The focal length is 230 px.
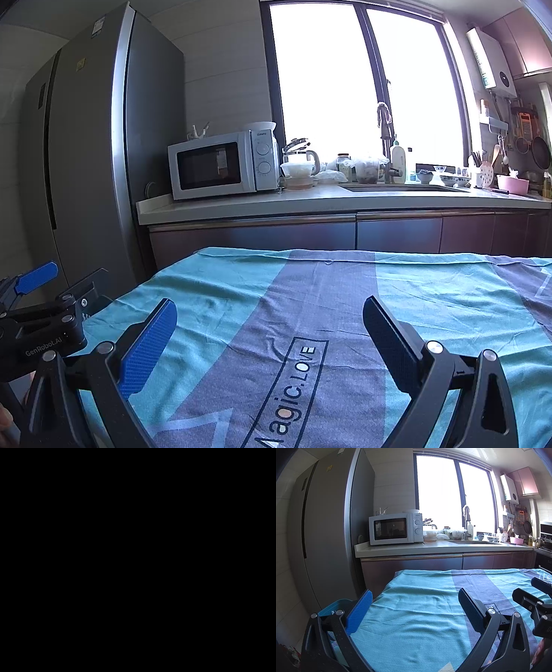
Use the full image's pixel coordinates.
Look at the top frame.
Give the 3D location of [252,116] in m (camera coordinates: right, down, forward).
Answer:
(-0.128, -0.592, 1.154)

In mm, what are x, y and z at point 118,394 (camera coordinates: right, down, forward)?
(-44, 47, 39)

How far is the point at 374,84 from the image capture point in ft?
3.784

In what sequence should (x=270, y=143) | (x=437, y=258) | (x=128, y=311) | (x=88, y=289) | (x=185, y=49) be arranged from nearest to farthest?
(x=88, y=289) < (x=128, y=311) < (x=437, y=258) < (x=270, y=143) < (x=185, y=49)

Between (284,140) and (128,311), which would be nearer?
(128,311)

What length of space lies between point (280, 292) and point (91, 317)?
1.007 ft

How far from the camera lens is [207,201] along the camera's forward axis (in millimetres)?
839

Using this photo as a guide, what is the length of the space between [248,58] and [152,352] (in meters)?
1.424

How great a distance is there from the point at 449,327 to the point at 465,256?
22.3 cm

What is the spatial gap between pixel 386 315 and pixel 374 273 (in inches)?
11.79

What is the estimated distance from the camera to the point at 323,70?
3.845 feet

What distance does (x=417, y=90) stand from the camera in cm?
114.6

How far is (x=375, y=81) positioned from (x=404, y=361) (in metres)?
1.559

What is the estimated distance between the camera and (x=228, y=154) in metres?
0.856

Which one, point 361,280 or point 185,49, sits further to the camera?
point 185,49

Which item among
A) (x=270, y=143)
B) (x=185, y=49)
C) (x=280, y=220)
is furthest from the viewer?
(x=185, y=49)

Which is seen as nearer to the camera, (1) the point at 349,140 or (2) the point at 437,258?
(2) the point at 437,258

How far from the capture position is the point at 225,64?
1082 millimetres

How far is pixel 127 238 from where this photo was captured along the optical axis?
26.66 inches

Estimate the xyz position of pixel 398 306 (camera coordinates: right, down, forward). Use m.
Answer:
(0.164, 0.107, 0.261)

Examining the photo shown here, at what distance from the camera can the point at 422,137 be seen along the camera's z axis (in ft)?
4.014

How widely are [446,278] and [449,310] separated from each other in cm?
9.4

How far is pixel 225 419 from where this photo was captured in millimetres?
129
